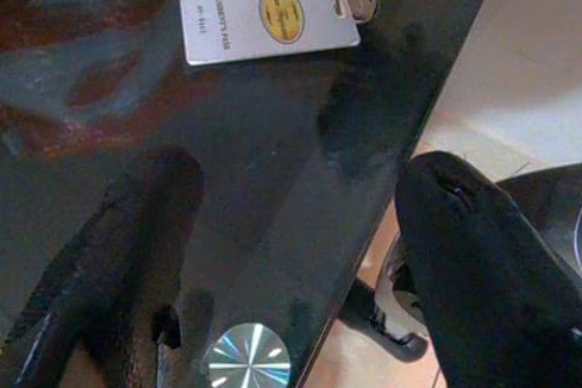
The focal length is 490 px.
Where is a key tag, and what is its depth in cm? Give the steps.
Position in the image: (245, 17)
Edges: (182, 24), (375, 4)
Apparent size = sqrt((375 - 182)^2 + (24 - 4)^2) = 194 px
Real size ≈ 10.0 cm
Depth = focal length * real size / apparent size = 490 * 10.0 / 194 = 25.3 cm
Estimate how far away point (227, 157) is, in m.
0.222
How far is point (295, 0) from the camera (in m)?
0.253
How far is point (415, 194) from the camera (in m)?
0.094
